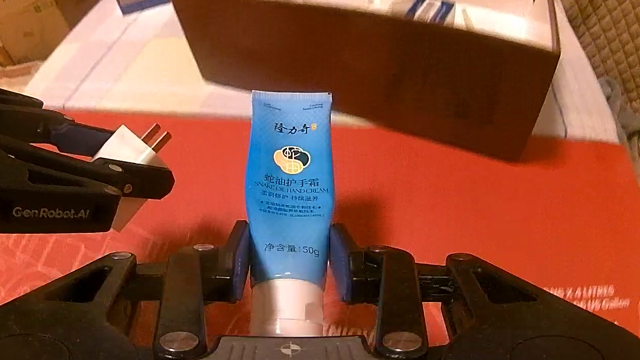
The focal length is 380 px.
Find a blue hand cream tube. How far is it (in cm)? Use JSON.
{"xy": [289, 169], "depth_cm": 15.7}
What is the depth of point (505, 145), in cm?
27.5
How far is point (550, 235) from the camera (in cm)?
23.4
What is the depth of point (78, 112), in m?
0.432
